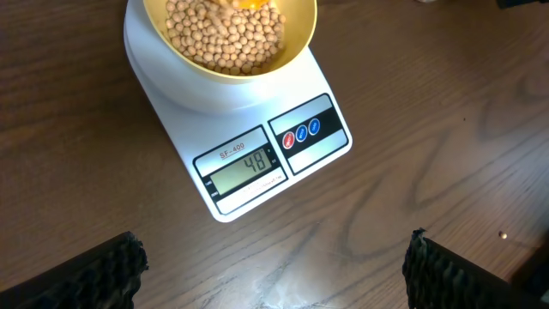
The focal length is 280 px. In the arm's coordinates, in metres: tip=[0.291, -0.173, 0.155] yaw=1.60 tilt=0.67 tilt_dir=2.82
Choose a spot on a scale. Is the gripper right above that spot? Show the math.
Scale: at (254, 145)
Where the gripper would land: (228, 222)
Error right in the image ~ 0.019 m
Error up in the image ~ 0.065 m
Image right, in the arm's axes = (cos(yaw), sin(yaw)) = (cos(1.60), sin(1.60)) = (-0.029, 1.000)
Image up, in the arm's axes = (-sin(yaw), cos(yaw)) = (-1.000, -0.029)
Move = error right * image right + error up * image up = 0.019 * (-0.029, 1.000) + 0.065 * (-1.000, -0.029) = (-0.066, 0.017) m
Target = tip + move = (0.291, -0.173) + (-0.066, 0.017) = (0.225, -0.156) m
Distance to move = sqrt((-0.066)**2 + 0.017**2) = 0.068 m
Lined up (within 0.02 m)? 0.068 >= 0.02, so no
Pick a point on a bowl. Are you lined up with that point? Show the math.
Bowl: at (296, 34)
Where the gripper would land: (228, 222)
Error right in the image ~ 0.041 m
Error up in the image ~ 0.148 m
Image right, in the arm's axes = (cos(yaw), sin(yaw)) = (cos(1.60), sin(1.60)) = (-0.029, 1.000)
Image up, in the arm's axes = (-sin(yaw), cos(yaw)) = (-1.000, -0.029)
Move = error right * image right + error up * image up = 0.041 * (-0.029, 1.000) + 0.148 * (-1.000, -0.029) = (-0.149, 0.037) m
Target = tip + move = (0.291, -0.173) + (-0.149, 0.037) = (0.142, -0.136) m
Distance to move = sqrt((-0.149)**2 + 0.037**2) = 0.154 m
Lined up (within 0.02 m)? 0.154 >= 0.02, so no
